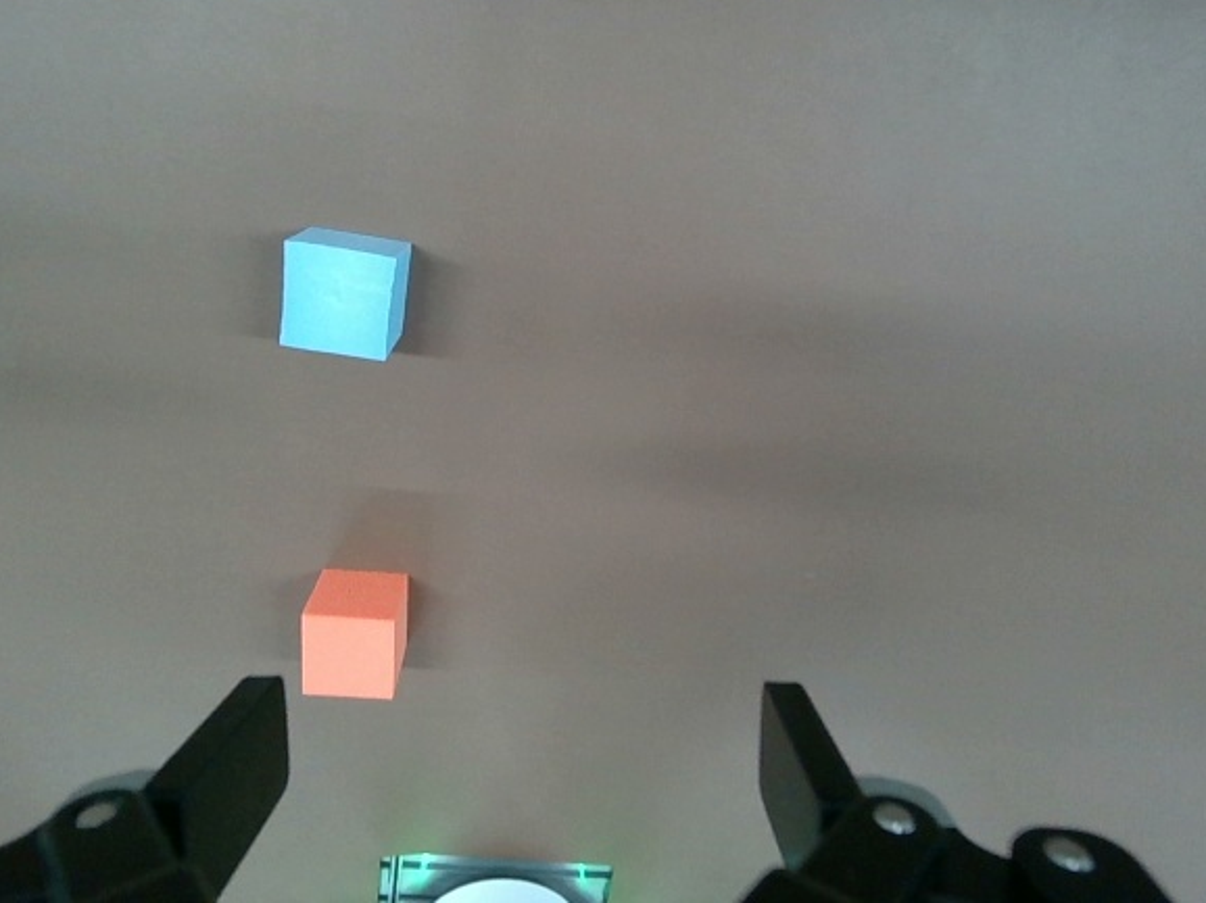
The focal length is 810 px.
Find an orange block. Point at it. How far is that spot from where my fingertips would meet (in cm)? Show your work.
Where the fingertips would meet: pixel (532, 699), depth ≈ 16.4 cm
Orange block: pixel (355, 616), depth ≈ 52.6 cm
Forward = object depth − fingertip depth = 52.6 − 16.4 = 36.2 cm
Right of the fingertips ≈ -13.9 cm
Down from the fingertips ≈ 7.8 cm
Distance = √(forward² + right² + down²) = √(36.2² + (-13.9)² + 7.8²) = 39.6 cm
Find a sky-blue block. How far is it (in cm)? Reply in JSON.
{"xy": [345, 278], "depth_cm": 44.7}
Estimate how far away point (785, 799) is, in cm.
13.0
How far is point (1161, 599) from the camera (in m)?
0.629
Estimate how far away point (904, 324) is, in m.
0.537
